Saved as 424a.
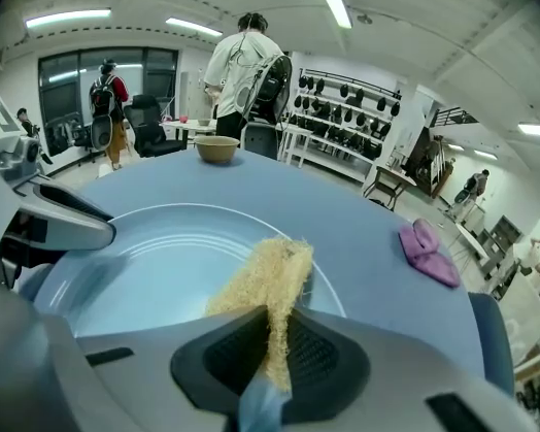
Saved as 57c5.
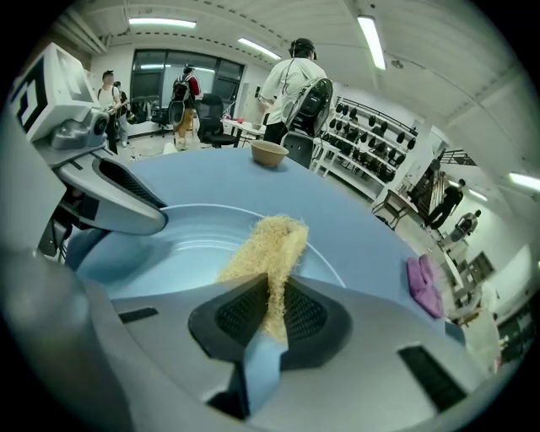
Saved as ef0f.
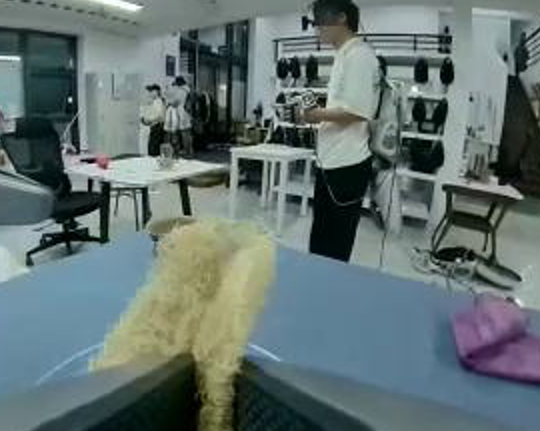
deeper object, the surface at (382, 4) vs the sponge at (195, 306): surface at (382, 4)
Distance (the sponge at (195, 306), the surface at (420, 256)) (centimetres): 279.3
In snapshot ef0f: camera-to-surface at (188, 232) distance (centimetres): 12.3
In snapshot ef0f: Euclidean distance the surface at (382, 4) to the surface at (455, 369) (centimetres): 401.8
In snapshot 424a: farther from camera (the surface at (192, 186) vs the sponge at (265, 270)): surface at (192, 186)
